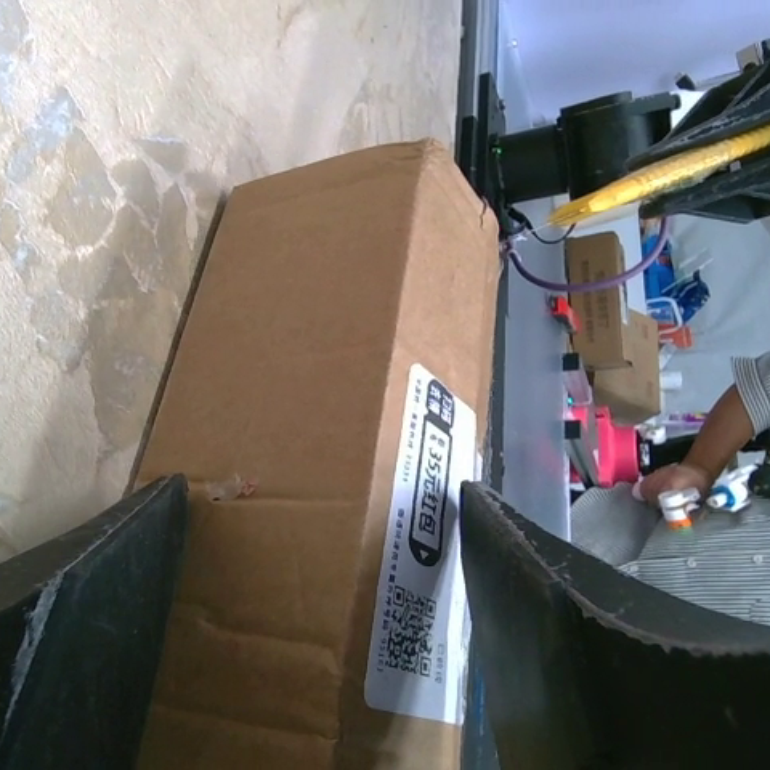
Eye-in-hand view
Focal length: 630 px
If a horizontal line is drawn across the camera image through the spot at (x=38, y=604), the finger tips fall above it.
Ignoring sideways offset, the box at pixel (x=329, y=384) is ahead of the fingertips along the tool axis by 15 millimetres.
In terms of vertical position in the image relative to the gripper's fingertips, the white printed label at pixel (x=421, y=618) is further down.
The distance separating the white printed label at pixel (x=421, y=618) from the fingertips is 37 millimetres.
